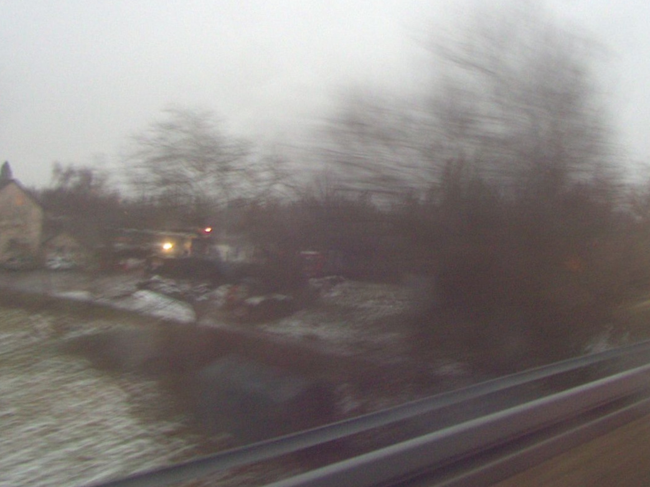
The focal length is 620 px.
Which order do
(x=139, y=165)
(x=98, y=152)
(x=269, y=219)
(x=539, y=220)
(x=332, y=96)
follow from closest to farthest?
(x=539, y=220), (x=332, y=96), (x=269, y=219), (x=139, y=165), (x=98, y=152)

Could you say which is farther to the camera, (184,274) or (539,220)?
(184,274)

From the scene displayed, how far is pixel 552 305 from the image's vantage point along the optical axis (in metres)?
9.34

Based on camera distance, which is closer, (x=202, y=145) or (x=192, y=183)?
(x=202, y=145)

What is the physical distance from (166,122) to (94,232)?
7006 millimetres

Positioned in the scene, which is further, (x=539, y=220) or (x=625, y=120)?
(x=625, y=120)

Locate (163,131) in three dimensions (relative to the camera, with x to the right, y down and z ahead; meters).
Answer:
(-8.71, -5.82, 33.43)

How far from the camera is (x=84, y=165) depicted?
119 feet

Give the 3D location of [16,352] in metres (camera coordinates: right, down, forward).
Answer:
(-16.10, 5.48, 32.75)

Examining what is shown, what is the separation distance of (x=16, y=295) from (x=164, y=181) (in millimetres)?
26577

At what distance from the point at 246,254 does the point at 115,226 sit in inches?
892

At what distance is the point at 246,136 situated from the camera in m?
9.31

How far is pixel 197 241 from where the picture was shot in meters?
35.7

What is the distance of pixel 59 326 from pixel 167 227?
41.4 ft

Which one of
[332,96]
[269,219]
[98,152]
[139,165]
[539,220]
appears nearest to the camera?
[539,220]

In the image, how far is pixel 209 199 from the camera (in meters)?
35.9

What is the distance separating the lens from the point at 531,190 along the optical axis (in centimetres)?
774

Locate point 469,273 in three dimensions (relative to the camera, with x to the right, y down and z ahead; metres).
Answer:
(1.96, 0.39, 8.39)

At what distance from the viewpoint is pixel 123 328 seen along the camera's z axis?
1644 inches

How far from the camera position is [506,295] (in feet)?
25.1

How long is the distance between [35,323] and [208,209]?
1470 centimetres

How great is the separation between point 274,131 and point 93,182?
31.5 m

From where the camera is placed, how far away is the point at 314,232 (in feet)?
29.2
